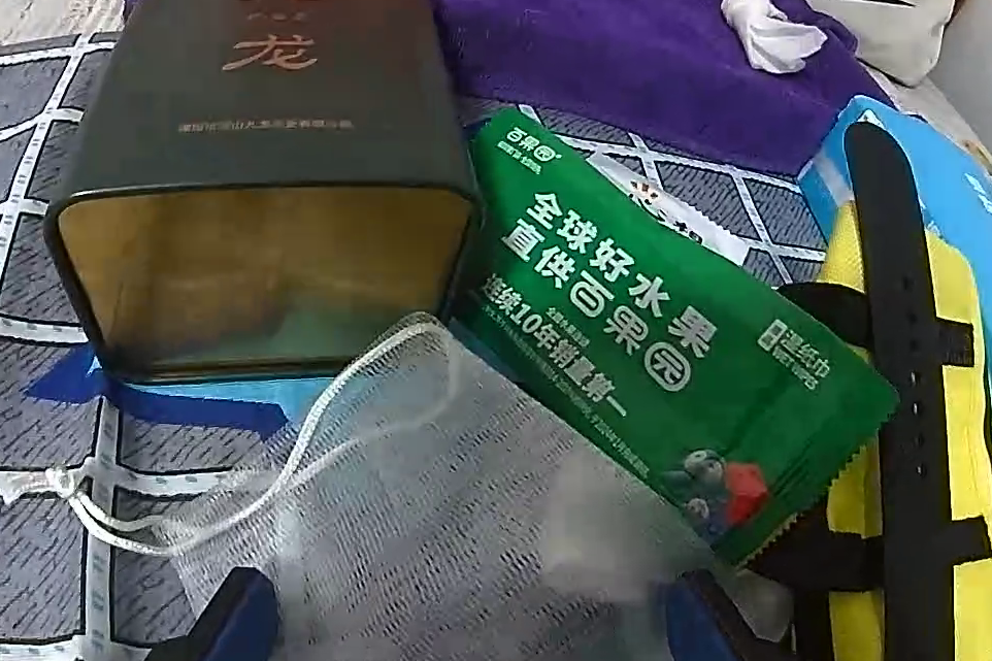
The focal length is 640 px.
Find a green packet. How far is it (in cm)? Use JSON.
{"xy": [686, 368], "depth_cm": 11.7}
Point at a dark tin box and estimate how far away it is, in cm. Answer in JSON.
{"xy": [267, 191], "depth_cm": 9.5}
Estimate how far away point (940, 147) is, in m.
0.19
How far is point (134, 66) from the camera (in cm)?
10.1
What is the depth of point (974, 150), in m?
0.38
